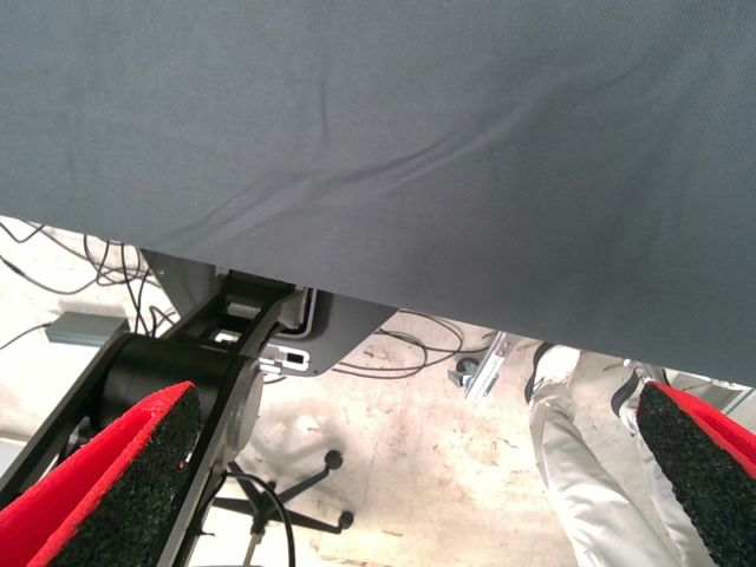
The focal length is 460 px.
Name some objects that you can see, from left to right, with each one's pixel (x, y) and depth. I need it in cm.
black cable: [203, 507]; 46.8 cm
white shoe: [553, 365]; 137.2 cm

